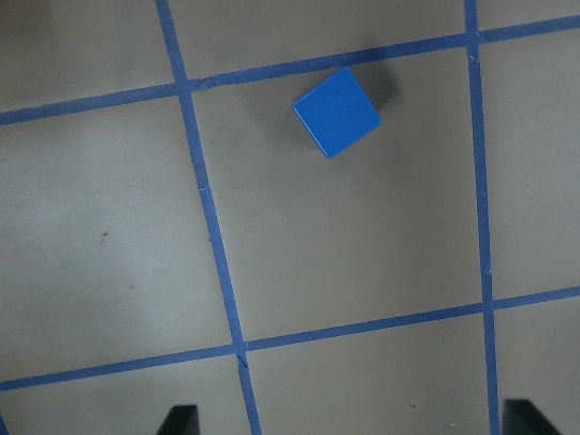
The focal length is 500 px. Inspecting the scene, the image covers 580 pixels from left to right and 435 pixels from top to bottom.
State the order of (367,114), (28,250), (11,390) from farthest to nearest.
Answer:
1. (11,390)
2. (28,250)
3. (367,114)

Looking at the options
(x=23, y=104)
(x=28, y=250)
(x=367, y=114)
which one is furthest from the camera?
(x=28, y=250)

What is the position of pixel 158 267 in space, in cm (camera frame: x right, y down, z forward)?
(-11.8, 4.5, 45.3)

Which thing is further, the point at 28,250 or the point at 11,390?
the point at 11,390

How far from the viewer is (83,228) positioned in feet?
1.45

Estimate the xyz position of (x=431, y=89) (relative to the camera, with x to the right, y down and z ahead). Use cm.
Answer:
(11.7, -10.6, 41.4)

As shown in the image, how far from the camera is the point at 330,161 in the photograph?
0.43 m

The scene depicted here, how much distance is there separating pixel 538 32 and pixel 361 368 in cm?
33.5

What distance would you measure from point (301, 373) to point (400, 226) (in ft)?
0.57

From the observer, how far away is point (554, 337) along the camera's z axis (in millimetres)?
473

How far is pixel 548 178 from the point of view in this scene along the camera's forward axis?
0.43m

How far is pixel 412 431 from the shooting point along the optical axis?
0.50 meters

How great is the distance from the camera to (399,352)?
47.6 cm

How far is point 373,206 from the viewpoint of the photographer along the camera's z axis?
0.44 meters

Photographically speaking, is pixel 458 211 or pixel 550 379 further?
pixel 550 379

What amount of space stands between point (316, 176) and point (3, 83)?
10.34 inches

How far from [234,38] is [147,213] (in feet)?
0.54

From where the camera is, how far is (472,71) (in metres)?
0.41

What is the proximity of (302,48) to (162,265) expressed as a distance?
0.22 metres

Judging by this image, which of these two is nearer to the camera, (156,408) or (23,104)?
(23,104)

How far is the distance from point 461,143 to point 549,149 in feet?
0.26

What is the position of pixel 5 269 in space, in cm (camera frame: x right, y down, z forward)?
(-25.2, 4.6, 45.2)

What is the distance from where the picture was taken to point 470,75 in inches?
16.17
